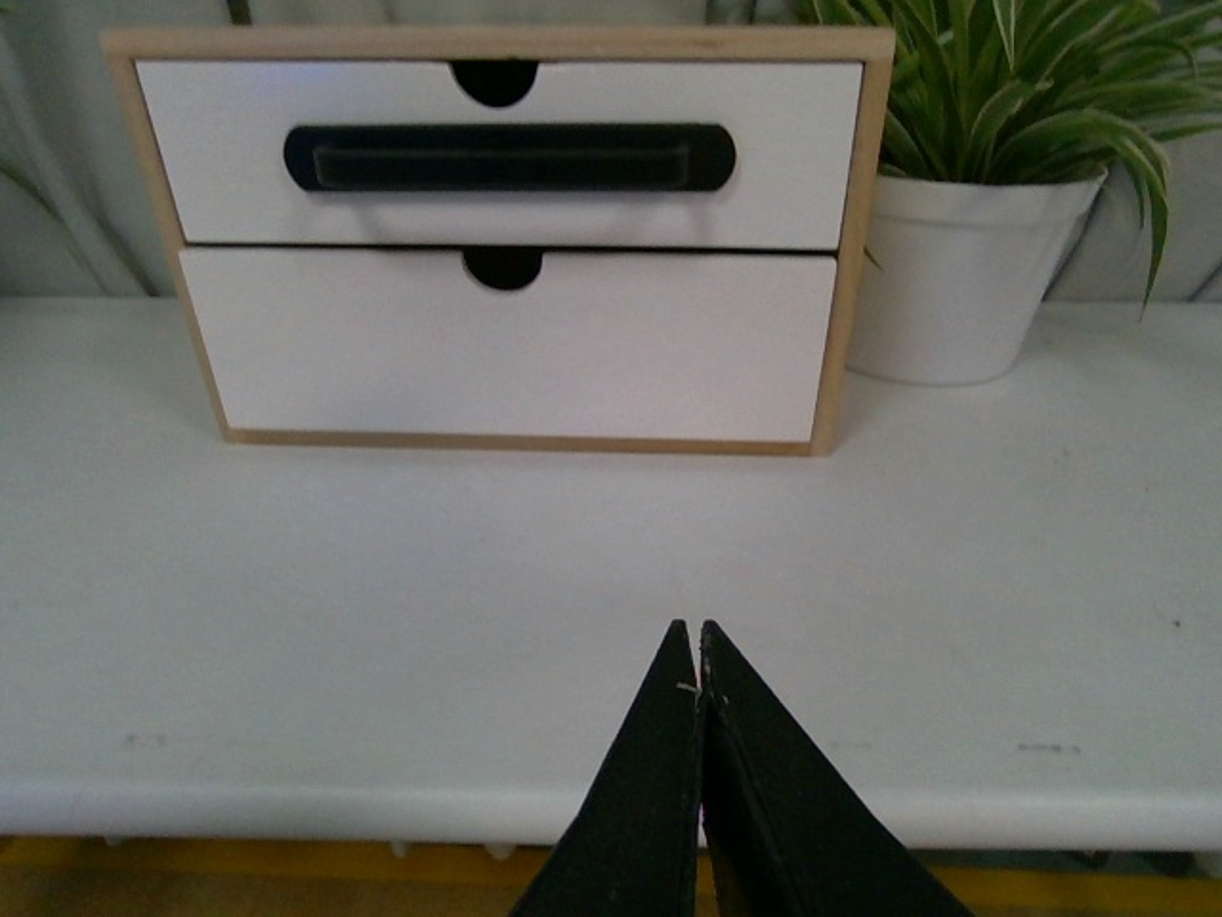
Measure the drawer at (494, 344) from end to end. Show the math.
True size: about 32.4 cm
Edges: (204, 343), (821, 347)
Apparent size = sqrt((821 - 204)^2 + (347 - 343)^2) = 617 px
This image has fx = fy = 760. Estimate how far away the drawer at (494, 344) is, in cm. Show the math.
Depth = focal length * true size / apparent size = 760 * 32.4 / 617 = 39.9 cm
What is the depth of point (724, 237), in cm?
36.0
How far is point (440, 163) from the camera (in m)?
0.326
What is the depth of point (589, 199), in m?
0.351
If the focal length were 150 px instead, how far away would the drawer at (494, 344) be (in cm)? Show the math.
Depth = focal length * true size / apparent size = 150 * 32.4 / 617 = 7.9 cm
